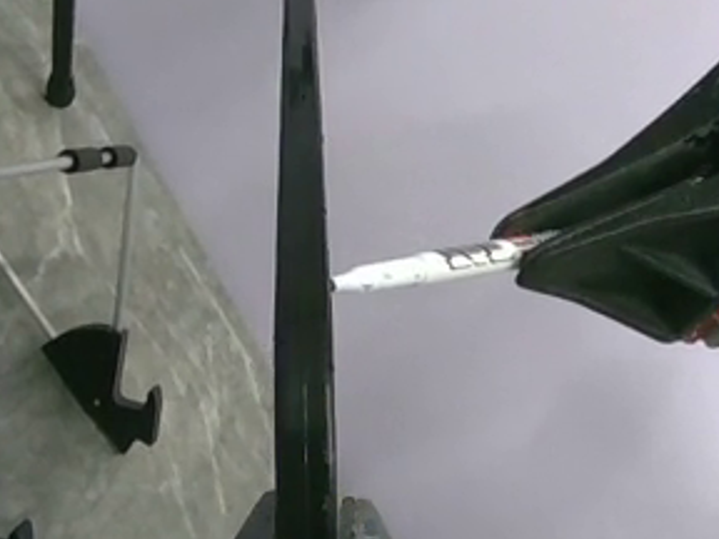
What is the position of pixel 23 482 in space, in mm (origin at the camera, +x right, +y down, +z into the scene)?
(-153, 97, 436)

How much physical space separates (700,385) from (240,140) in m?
0.410

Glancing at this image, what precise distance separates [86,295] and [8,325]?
0.283 ft

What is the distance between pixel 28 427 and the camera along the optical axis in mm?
462

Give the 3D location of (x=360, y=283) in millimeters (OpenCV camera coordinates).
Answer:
(0, 4, 284)

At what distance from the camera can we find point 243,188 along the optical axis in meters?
0.803

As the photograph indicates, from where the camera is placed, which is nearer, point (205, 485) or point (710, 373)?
point (205, 485)

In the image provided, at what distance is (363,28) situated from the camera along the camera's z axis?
772 millimetres

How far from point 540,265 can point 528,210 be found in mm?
19

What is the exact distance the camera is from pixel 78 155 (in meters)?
0.526

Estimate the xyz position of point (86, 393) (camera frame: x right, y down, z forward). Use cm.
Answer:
(-14.3, 6.5, 50.9)

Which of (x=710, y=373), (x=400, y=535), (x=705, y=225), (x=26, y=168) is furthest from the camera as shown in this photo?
(x=400, y=535)

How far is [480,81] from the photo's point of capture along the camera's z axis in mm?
760

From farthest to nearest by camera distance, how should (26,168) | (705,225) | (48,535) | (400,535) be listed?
(400,535), (26,168), (48,535), (705,225)

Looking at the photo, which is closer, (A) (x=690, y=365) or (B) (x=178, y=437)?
(B) (x=178, y=437)

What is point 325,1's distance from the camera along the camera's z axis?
77.5 cm

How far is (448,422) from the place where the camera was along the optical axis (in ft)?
2.597

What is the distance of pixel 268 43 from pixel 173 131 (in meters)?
0.103

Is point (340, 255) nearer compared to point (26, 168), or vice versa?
point (26, 168)

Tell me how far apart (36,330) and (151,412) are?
0.240 feet

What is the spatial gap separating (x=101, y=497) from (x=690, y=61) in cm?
52.0

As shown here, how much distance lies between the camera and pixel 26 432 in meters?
0.458

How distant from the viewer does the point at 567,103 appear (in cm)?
75.0
